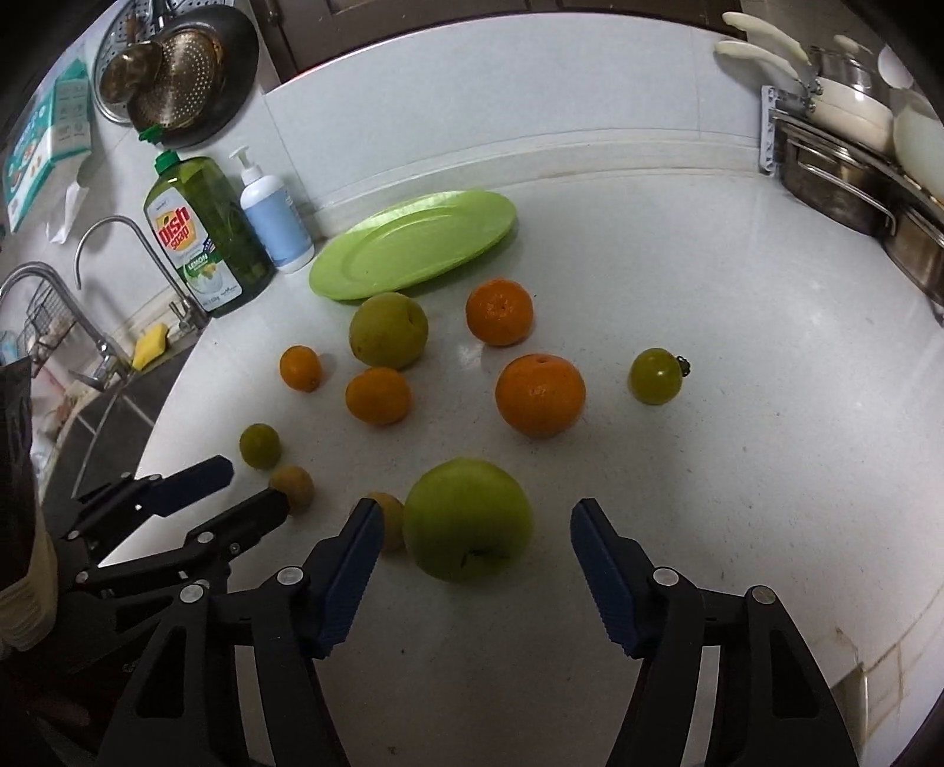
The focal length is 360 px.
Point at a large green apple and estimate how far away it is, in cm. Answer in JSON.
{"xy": [466, 512], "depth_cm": 11.9}
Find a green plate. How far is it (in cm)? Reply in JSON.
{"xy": [414, 241], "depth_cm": 35.5}
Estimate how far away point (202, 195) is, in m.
0.282
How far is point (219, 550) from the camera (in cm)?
10.4
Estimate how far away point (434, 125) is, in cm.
36.6
